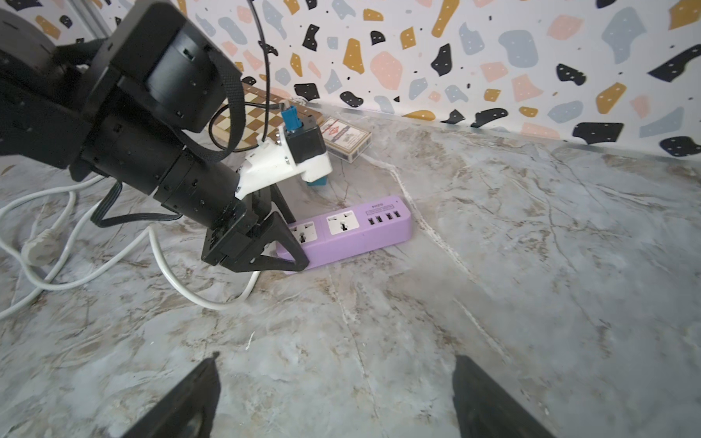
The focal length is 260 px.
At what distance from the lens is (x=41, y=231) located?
0.371 meters

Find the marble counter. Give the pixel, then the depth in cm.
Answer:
[535,273], 29.7 cm

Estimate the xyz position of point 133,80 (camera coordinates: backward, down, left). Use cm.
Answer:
(-16.0, -8.2, 13.9)

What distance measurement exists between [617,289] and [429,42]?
0.375 meters

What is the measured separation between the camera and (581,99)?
39.4 centimetres

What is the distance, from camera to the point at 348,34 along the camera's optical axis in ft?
1.444

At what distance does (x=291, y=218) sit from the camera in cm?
31.2

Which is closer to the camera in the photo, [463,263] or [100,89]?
[100,89]

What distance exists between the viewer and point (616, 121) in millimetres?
398

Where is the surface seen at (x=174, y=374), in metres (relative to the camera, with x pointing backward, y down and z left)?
(-0.254, 0.147, 0.179)

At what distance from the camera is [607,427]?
0.725ft

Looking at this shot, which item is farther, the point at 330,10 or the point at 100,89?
the point at 330,10

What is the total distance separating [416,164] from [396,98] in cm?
15.6

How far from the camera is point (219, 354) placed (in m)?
0.263

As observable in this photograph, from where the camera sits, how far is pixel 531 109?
0.425 meters

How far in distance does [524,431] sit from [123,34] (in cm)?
25.1

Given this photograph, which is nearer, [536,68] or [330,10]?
[536,68]

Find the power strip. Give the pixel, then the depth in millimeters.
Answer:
(348, 231), 292 millimeters

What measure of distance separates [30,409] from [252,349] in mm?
224
